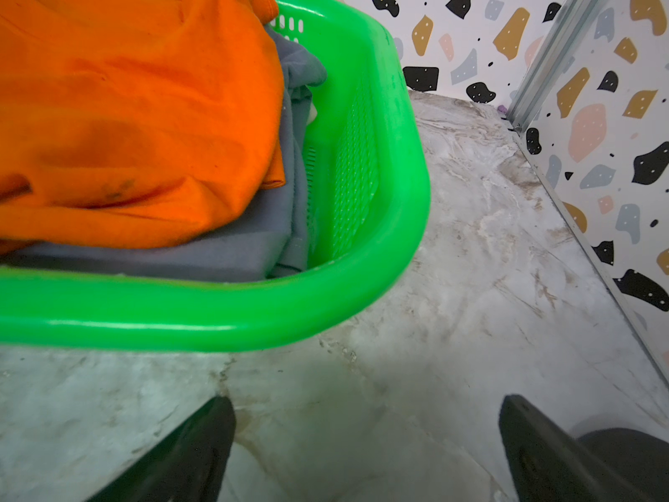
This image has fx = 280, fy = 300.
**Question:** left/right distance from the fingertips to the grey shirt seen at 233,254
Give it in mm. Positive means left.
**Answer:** +53

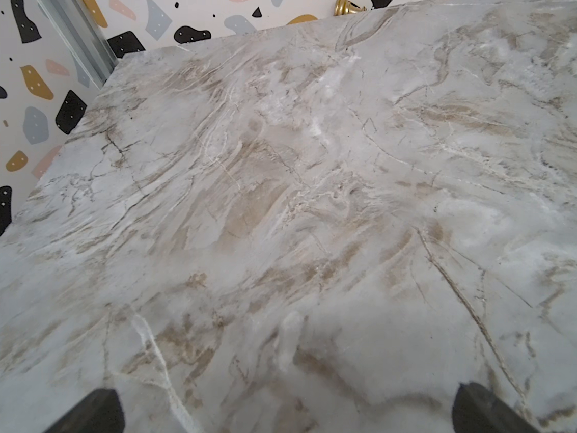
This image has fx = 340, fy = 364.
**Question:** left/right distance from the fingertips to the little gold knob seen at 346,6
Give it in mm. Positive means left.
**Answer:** -67

